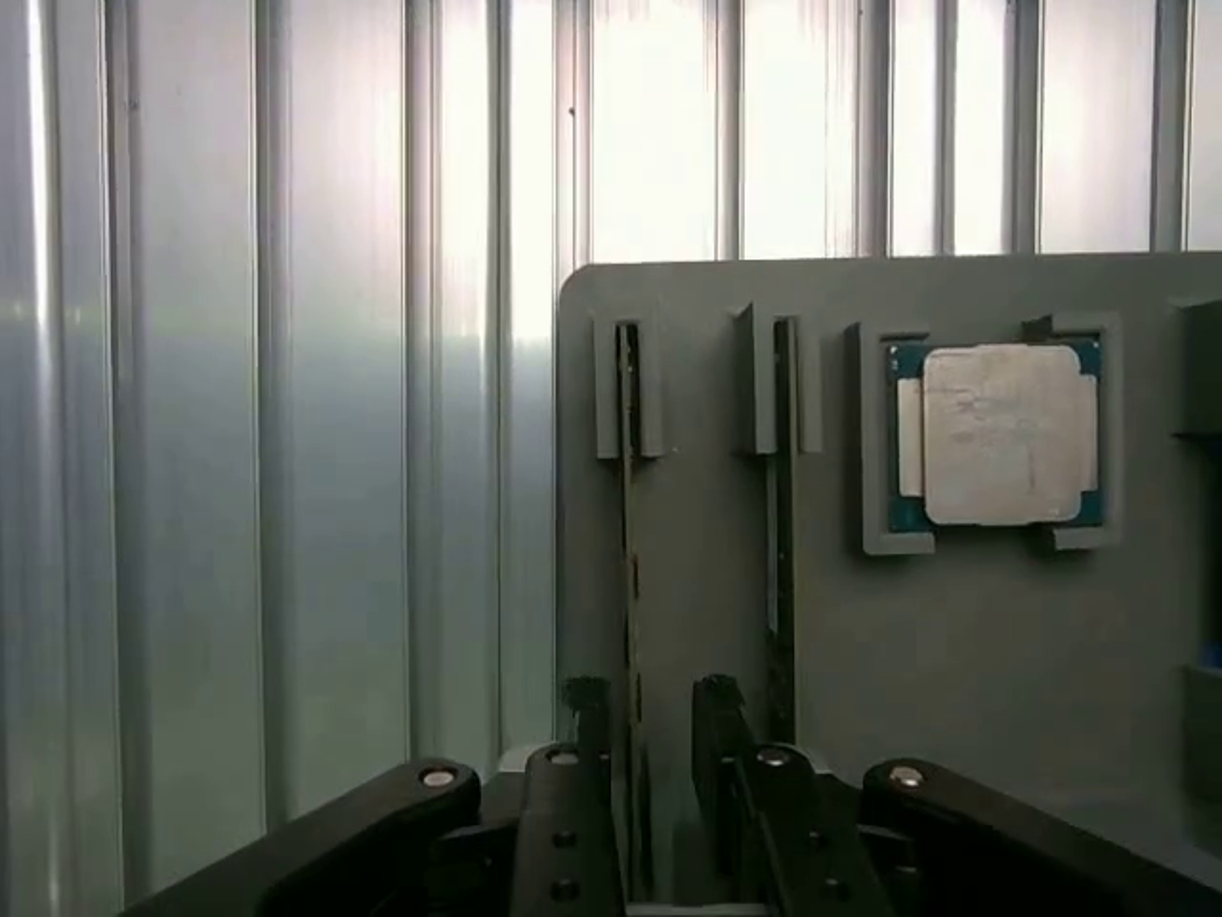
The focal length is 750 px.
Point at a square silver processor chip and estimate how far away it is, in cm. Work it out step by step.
Position in the image: (1012, 411)
Endpoints: (1008, 344), (1011, 524)
Apparent size = √((1011 - 1008)² + (524 - 344)²) = 180 px
Real size ≈ 4.3 cm
Distance = focal length × real size / apparent size = 750 × 4.3 / 180 = 17.9 cm
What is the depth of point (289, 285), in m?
0.20
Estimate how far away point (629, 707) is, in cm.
19.1
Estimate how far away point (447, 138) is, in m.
0.20
